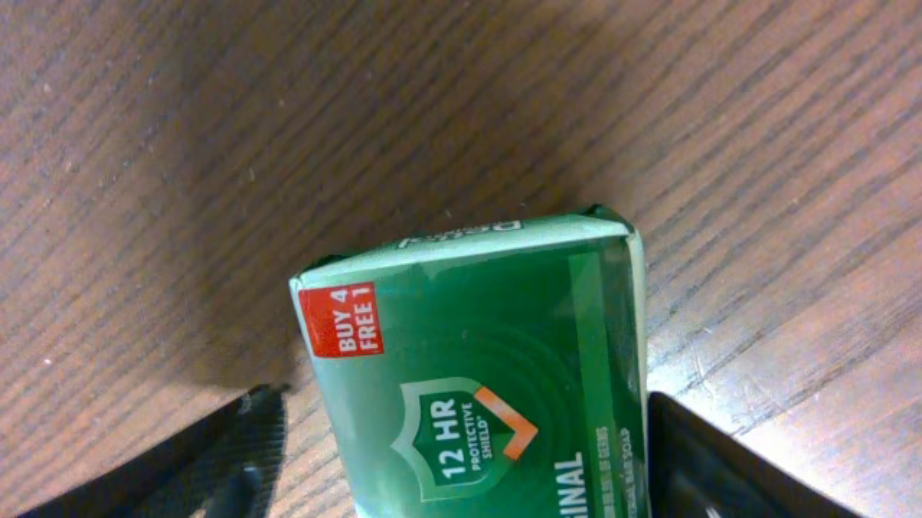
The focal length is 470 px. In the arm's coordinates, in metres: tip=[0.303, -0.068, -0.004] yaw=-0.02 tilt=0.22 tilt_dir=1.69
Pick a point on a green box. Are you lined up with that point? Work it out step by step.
Green box: at (471, 324)
Going straight down, the gripper lands at: (455, 428)
Gap right in the image ≈ 0.003 m
Gap up in the image ≈ 0.029 m
Image right, in the arm's axes = (cos(yaw), sin(yaw)) = (cos(-0.02), sin(-0.02)) = (1.000, -0.020)
Image up, in the arm's axes = (-sin(yaw), cos(yaw)) = (0.020, 1.000)
Move = gap right × image right + gap up × image up = 0.003 × (1.000, -0.020) + 0.029 × (0.020, 1.000) = (0.004, 0.029) m
Goal = tip + move = (0.303, -0.068) + (0.004, 0.029) = (0.307, -0.039) m
Distance to move = √(0.004² + 0.029²) = 0.029 m
Lined up (within 0.02 m)? 0.029 ≥ 0.02, so no
